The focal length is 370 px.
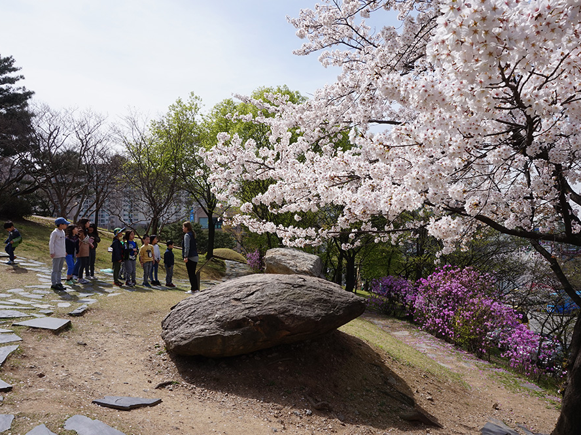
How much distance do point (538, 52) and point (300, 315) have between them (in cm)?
396

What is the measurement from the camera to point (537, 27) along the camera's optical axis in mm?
2382

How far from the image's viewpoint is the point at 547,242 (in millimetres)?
9622

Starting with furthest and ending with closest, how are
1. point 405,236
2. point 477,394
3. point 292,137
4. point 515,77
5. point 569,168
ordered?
1. point 292,137
2. point 405,236
3. point 477,394
4. point 569,168
5. point 515,77

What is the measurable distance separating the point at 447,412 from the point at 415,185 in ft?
12.6

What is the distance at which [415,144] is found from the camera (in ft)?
12.7

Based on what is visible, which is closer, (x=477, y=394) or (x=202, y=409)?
(x=202, y=409)

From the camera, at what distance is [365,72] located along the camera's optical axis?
530cm

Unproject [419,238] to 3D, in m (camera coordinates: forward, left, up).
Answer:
(14.74, -5.09, -0.84)

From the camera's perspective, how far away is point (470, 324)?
966cm

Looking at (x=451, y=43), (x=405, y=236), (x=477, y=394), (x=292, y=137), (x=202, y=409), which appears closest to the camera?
(x=451, y=43)

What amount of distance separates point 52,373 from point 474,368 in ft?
26.7

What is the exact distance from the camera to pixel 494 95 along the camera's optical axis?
3007 mm

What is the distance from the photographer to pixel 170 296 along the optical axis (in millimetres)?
8937

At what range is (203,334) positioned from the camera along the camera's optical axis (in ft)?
16.8

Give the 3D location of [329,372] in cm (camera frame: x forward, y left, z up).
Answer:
(556, -58, -233)

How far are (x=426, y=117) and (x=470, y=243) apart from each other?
11.7m

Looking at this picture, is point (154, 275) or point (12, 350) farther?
point (154, 275)

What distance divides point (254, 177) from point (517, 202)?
4824 mm

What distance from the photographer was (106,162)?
20788mm

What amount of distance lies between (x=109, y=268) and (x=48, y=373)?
32.9ft

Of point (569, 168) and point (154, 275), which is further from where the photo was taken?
point (154, 275)

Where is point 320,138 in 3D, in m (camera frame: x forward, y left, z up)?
(7.42, -0.61, 1.59)
